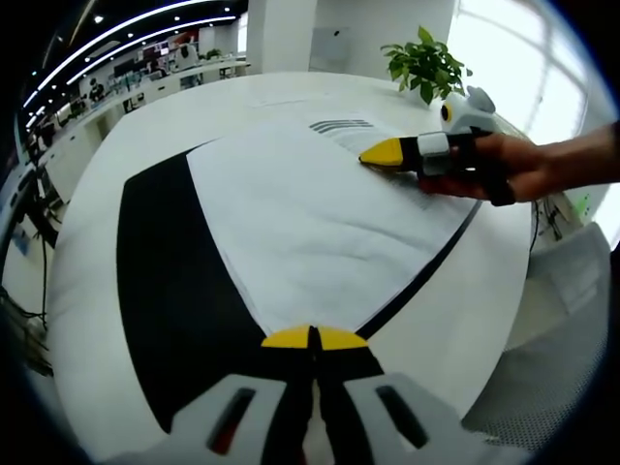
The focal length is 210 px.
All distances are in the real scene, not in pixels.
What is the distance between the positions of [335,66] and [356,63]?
420 millimetres

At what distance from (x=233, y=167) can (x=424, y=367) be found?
0.270m

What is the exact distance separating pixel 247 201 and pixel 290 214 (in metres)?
0.045

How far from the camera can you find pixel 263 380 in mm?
61

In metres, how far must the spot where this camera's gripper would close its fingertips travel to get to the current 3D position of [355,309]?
0.029

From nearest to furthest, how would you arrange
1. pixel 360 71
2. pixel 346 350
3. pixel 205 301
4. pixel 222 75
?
pixel 346 350, pixel 205 301, pixel 360 71, pixel 222 75

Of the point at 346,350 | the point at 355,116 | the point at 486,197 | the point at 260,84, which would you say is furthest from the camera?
the point at 260,84

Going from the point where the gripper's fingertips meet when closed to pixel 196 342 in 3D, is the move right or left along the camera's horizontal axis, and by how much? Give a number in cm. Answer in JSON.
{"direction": "left", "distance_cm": 8.1}

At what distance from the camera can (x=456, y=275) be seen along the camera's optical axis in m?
0.156

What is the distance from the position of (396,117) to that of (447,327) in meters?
0.492

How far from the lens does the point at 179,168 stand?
22.1 centimetres

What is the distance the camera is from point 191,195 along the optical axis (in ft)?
0.622

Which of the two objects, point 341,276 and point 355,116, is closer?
point 341,276

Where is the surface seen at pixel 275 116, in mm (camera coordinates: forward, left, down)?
(338, 69, -219)

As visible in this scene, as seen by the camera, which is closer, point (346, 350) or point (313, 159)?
point (346, 350)

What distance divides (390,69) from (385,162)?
83.4 cm

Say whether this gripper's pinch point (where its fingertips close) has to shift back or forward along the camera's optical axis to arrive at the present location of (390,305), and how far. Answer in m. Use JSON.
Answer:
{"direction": "forward", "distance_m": 0.020}

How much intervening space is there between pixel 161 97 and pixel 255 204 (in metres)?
2.207

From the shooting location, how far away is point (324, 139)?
0.271m

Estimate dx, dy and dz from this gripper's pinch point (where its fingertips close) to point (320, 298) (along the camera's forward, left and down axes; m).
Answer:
(0.017, -0.002, -0.014)

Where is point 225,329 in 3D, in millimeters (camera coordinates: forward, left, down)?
(115, 57, 64)

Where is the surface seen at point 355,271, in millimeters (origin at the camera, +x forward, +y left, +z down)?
(146, -31, 29)

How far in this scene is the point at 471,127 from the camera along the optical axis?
152mm

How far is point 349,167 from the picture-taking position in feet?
0.752

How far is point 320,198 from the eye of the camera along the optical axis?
0.192 m

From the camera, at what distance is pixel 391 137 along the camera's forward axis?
0.310 metres

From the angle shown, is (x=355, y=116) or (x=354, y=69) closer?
(x=355, y=116)
